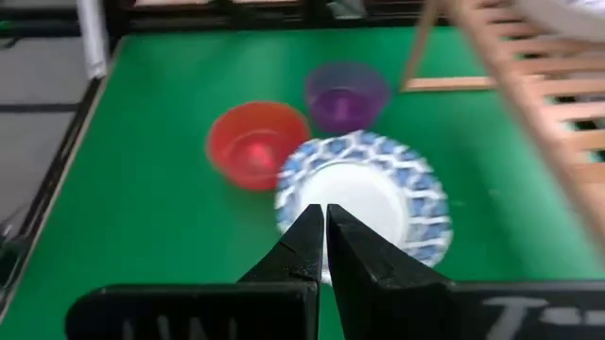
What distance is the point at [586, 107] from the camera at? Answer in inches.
It's 9.0 inches away.
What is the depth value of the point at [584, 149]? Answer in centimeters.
20.7 centimeters from the camera.
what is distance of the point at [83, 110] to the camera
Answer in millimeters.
That's 445 millimeters.
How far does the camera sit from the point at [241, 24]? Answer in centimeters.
It's 55.4 centimeters away.
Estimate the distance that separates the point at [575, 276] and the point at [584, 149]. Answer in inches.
About 8.1 inches apart.
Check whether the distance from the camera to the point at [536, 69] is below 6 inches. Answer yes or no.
No.
